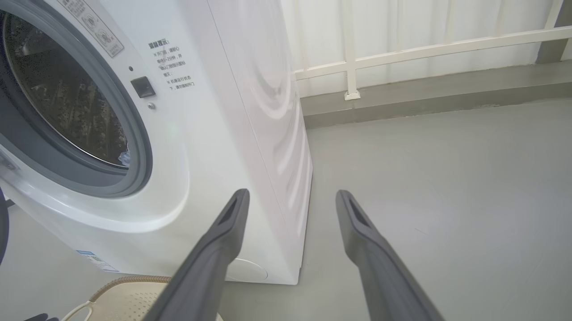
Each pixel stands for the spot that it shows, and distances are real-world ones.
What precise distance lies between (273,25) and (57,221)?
60.4cm

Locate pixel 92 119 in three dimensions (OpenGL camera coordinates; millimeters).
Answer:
(-422, 133, -472)

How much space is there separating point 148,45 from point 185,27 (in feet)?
0.143

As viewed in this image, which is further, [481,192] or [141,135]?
[481,192]

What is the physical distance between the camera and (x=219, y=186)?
295 mm

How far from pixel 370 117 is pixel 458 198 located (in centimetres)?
51.7

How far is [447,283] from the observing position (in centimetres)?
41.2

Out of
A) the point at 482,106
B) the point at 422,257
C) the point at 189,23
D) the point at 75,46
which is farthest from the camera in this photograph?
the point at 482,106

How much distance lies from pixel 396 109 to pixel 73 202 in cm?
106.2

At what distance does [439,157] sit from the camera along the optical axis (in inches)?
26.97

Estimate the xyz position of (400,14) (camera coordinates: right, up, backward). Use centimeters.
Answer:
(44.4, 65.0, -84.5)

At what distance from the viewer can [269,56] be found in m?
0.376

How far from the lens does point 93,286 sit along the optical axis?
60.0 centimetres

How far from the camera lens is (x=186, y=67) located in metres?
0.200

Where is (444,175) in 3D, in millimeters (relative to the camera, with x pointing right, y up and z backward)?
(447, 12, -621)

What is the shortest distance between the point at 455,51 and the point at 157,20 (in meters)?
1.134

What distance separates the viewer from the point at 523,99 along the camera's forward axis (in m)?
0.800

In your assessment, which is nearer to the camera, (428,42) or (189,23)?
(189,23)

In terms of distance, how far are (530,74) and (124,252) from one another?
1507 mm

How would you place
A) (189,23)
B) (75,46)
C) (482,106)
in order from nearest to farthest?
(189,23) < (75,46) < (482,106)

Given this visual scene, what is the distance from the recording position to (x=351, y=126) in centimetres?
95.8

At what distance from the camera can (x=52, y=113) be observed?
1.424ft

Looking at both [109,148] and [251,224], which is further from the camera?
[109,148]
